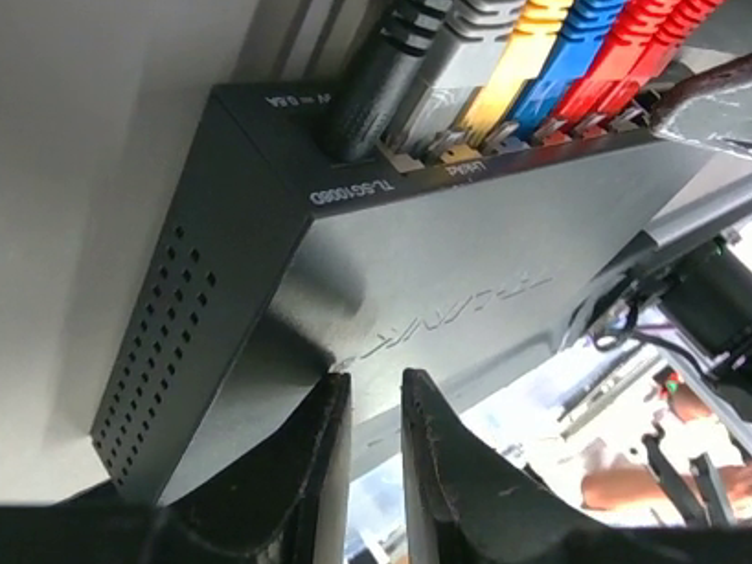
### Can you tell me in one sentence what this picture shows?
A close-up from a gripper's camera shows a dark network switch with black, grey, yellow, blue and red cables plugged in along one edge, and a bright, cluttered work area in the background.

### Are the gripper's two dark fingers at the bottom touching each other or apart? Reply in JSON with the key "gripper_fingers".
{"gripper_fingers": "apart"}

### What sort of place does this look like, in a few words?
A cluttered indoor workspace or lab

